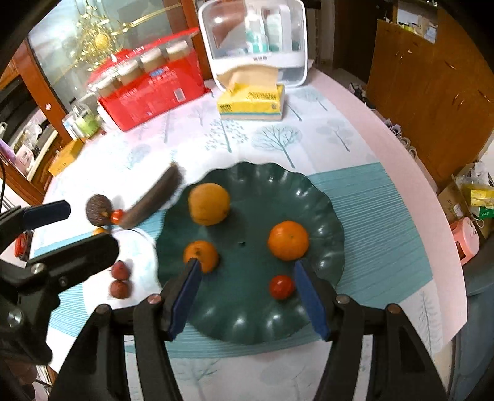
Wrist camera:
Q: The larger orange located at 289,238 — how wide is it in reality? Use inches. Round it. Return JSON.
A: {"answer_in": 2}
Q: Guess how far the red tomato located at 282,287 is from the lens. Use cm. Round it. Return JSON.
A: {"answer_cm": 19}
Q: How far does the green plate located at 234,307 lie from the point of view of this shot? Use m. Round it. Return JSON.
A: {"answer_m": 0.20}
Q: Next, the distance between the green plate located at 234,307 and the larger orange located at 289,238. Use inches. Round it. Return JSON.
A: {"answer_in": 4}
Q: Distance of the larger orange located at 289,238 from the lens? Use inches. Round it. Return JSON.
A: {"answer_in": 8}
